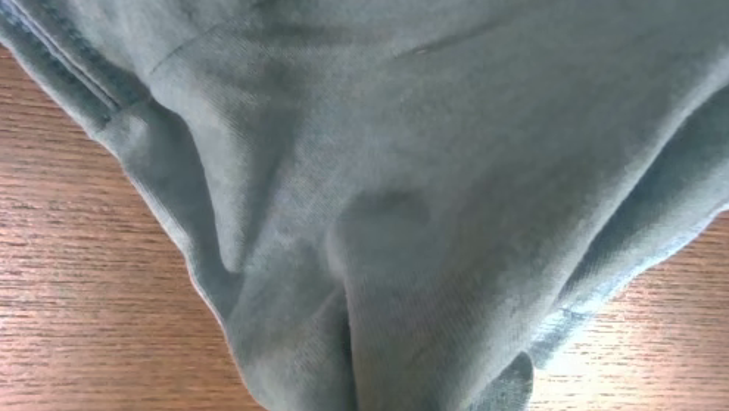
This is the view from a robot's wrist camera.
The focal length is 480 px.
Q: Which object lies further away from the lens, the surface at 155,155 or the surface at 697,405?
A: Ranking the surface at 155,155 and the surface at 697,405 by depth, the farther comes out as the surface at 697,405.
Q: Report the depth value at the surface at 393,118.
A: Relative to the camera, the surface at 393,118 sits at a depth of 11.1 centimeters.
Q: How much distance separates the camera from the surface at 461,178?
A: The surface at 461,178 appears at a camera distance of 11.1 centimeters.
Q: How far into the scene is the surface at 513,22, counting from the camera?
A: The surface at 513,22 has a depth from the camera of 10.6 centimeters.
Q: the surface at 452,87 further than 20 centimeters from cam
A: no
Q: Judging from the image, how far is the surface at 461,178 from the surface at 393,118?
A: Measured point to point, the surface at 461,178 and the surface at 393,118 are 2.1 centimeters apart.
Q: What's the distance from my viewpoint to the surface at 233,112?
A: From where the picture was taken, the surface at 233,112 is about 10.8 centimeters away.
